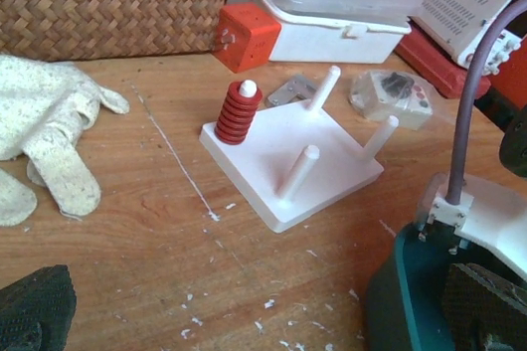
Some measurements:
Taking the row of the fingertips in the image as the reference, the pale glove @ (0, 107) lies above it.
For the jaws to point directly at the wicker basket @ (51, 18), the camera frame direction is up.
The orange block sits 44 cm from the camera.
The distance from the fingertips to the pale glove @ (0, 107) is 27 cm.
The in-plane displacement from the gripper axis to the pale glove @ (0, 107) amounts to 19 cm to the left and 2 cm down.
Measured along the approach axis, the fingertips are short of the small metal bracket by 39 cm.
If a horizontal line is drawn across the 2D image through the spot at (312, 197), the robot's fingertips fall below it.
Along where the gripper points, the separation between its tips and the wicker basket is 27 cm.
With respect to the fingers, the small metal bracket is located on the right.
